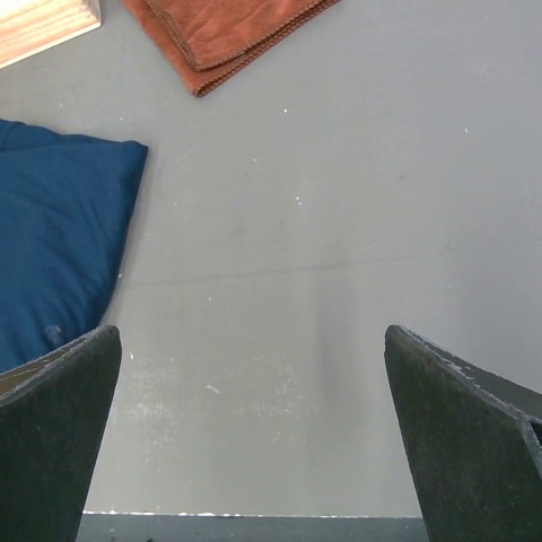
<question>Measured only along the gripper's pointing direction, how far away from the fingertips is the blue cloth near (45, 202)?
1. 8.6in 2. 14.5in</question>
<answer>1.</answer>
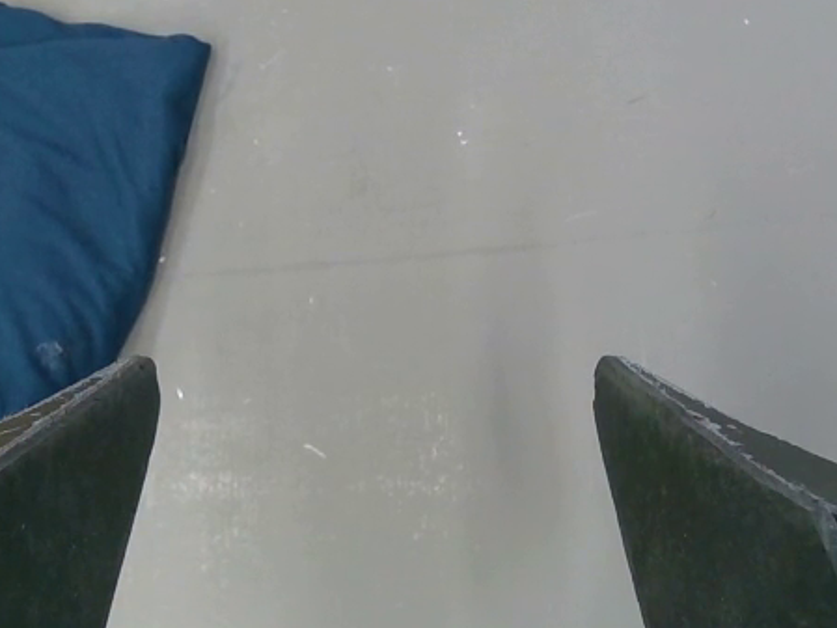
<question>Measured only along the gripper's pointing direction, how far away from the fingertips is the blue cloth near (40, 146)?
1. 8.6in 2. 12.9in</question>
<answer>1.</answer>
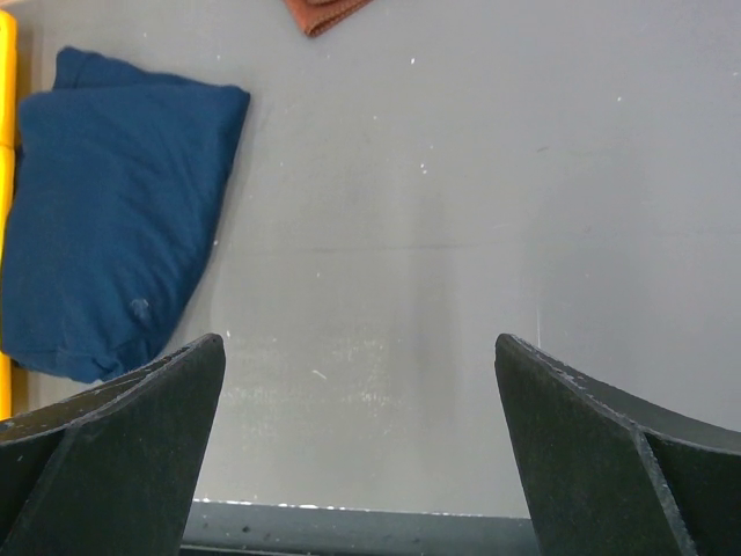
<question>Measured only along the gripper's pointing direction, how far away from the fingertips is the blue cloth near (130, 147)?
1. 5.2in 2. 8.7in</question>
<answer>2.</answer>
